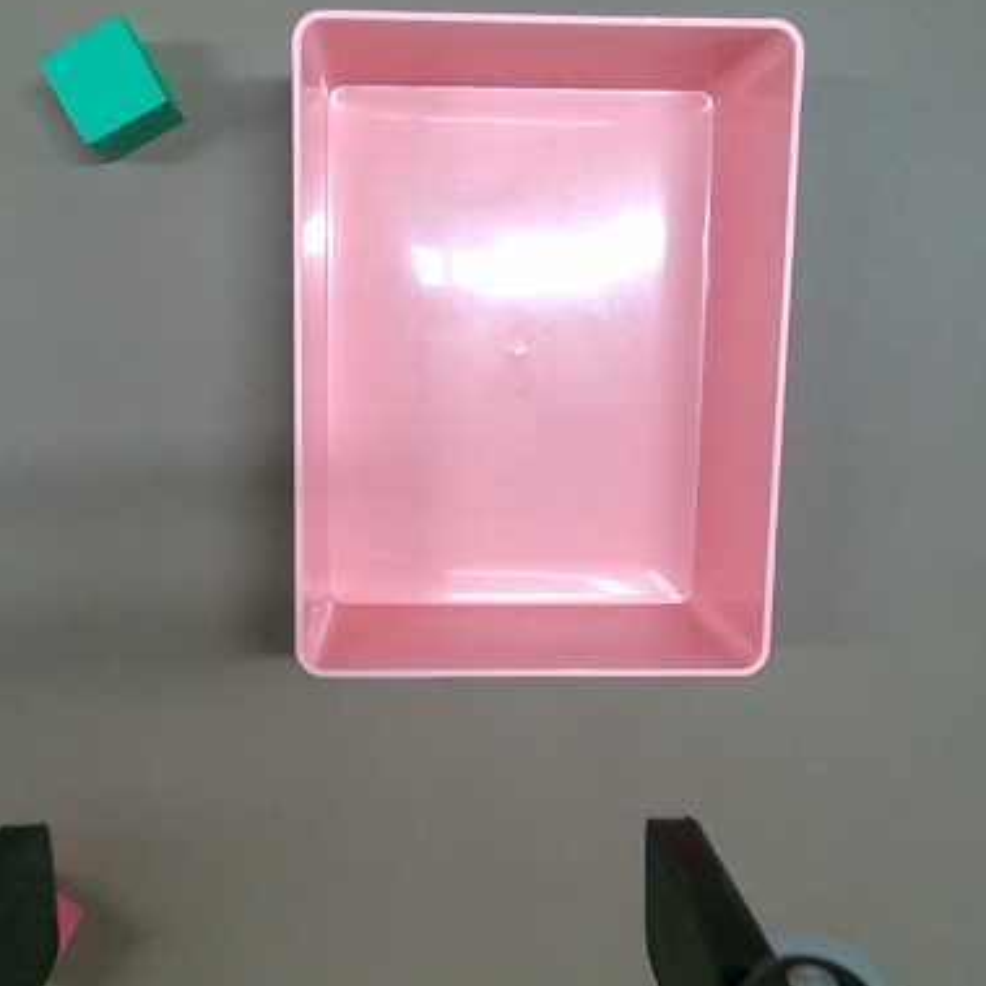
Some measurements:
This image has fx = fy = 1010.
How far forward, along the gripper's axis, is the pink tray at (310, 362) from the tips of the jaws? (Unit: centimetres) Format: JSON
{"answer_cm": 36.0}
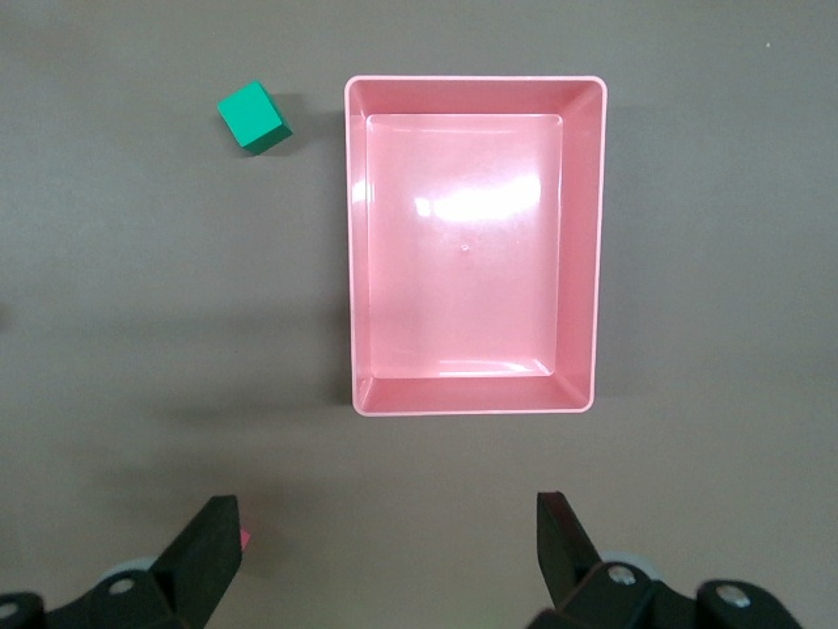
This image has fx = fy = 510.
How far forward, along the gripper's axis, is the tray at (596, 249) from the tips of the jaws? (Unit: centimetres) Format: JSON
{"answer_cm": 33.1}
